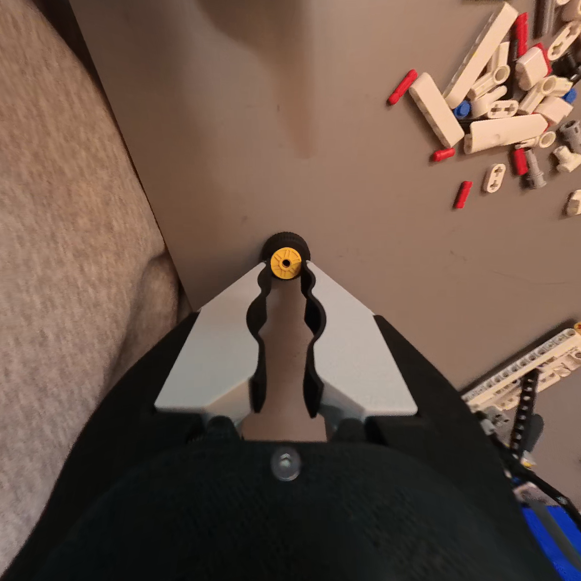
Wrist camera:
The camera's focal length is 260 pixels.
Is pixel (247, 321) at less than 4 centimetres from the camera?
(A) No
(B) Yes
A
Need depth of pixel (68, 251) from the camera.
(A) 2.9 centimetres
(B) 12.3 centimetres
(C) 6.0 centimetres
B
How much distance lies between pixel (247, 321) and pixel (30, 174), point to point?
(A) 12.3 centimetres
(B) 25.9 centimetres
A
Quick one: pixel (333, 276) nearer the lens than pixel (138, 99)?
(A) Yes
(B) No
B
Find the distance between pixel (570, 533) and the camera.
(A) 33.9 centimetres
(B) 18.4 centimetres
A
